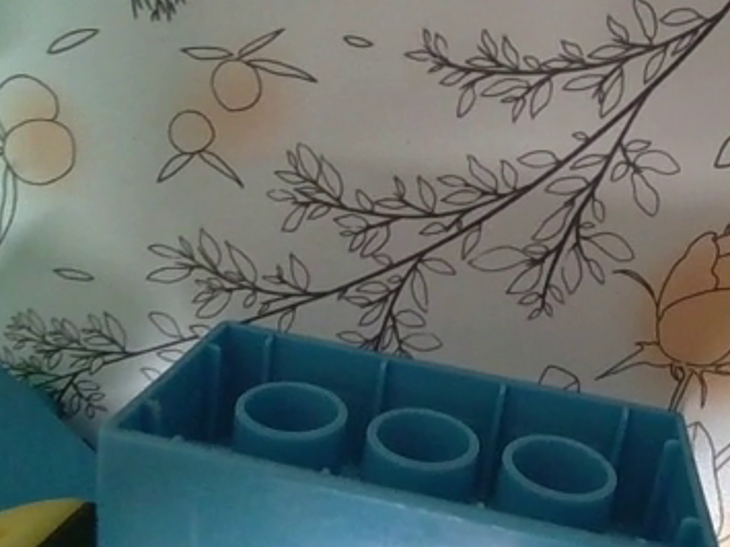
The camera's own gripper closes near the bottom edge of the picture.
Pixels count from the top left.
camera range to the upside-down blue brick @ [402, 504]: 8 centimeters.
